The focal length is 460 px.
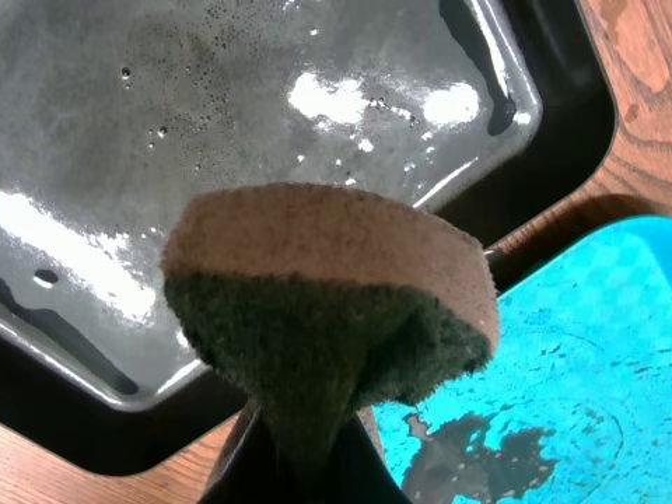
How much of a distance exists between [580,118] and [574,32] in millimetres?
35

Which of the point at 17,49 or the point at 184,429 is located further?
the point at 184,429

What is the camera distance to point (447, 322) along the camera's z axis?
6.8 cm

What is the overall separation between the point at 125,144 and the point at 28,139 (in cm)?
3.6

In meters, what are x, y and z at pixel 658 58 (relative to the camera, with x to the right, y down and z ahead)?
(0.137, -0.082, 0.202)

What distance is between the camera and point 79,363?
218 millimetres

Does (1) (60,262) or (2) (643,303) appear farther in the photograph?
(2) (643,303)

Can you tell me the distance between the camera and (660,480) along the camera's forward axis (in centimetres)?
36.2

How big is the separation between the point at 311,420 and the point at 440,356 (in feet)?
0.072

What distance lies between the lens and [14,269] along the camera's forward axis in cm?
18.9

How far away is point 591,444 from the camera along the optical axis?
324 mm

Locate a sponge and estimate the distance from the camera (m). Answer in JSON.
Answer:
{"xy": [331, 315], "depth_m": 0.062}

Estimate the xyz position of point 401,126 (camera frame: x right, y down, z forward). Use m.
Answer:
(0.026, -0.051, 0.189)

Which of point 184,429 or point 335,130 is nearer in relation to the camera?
point 335,130

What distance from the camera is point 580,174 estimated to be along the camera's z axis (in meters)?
0.176

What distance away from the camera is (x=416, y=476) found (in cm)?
31.0

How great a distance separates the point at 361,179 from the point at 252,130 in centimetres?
5.1

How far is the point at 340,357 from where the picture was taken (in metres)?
0.064
